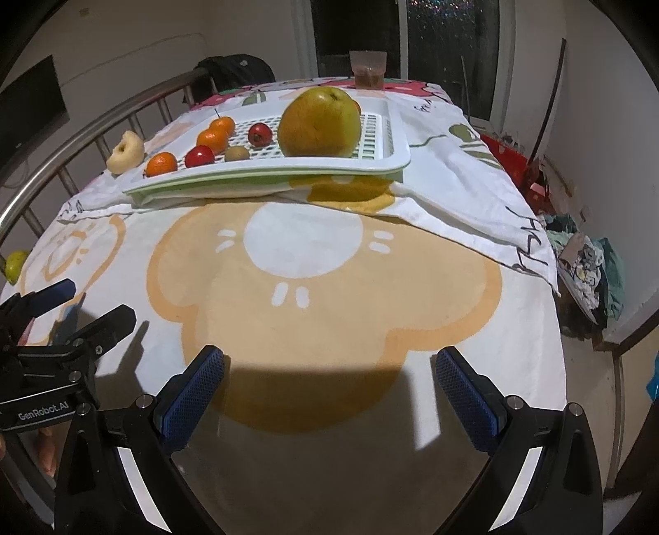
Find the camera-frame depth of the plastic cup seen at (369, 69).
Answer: 43.2 cm
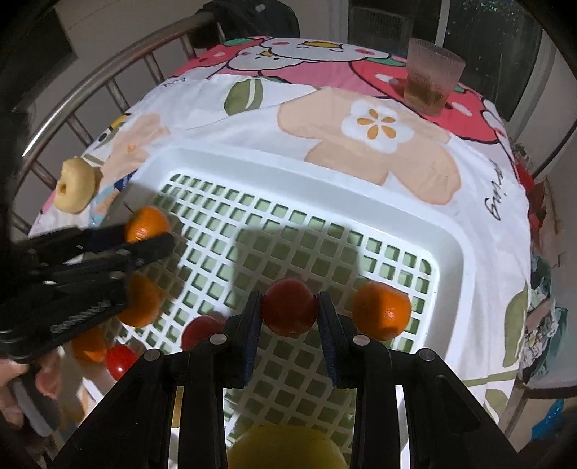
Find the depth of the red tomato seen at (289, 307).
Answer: 10.5 cm
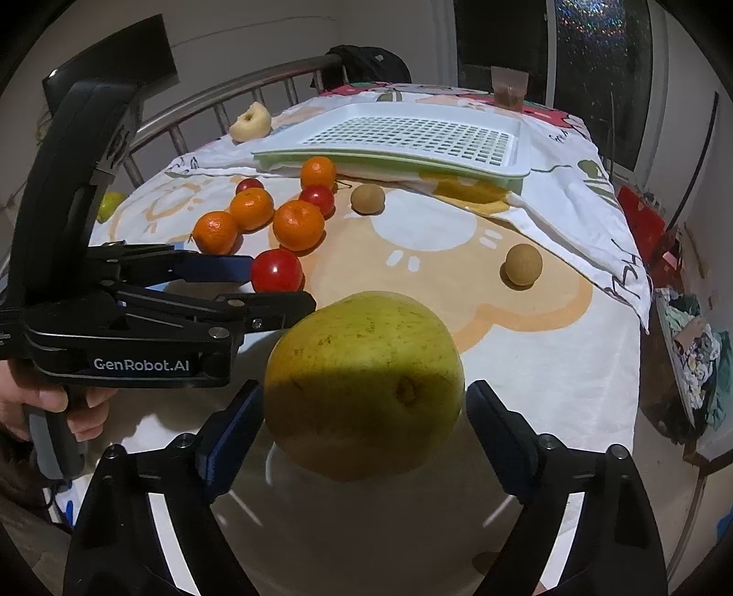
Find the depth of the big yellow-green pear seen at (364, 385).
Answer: 6.6 cm
